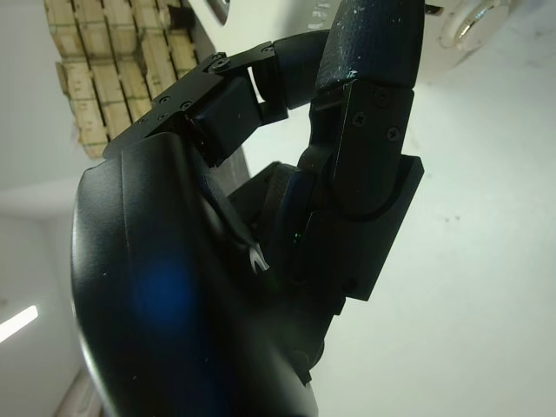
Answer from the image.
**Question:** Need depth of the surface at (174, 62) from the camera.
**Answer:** 2.81 m

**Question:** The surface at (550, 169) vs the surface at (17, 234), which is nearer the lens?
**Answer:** the surface at (550, 169)

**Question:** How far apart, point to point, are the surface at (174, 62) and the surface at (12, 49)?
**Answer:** 1.55 m

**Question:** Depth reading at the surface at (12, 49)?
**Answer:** 2.44 m

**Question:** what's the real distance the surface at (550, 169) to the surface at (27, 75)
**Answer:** 3.77 m

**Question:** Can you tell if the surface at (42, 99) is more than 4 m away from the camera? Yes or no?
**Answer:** no

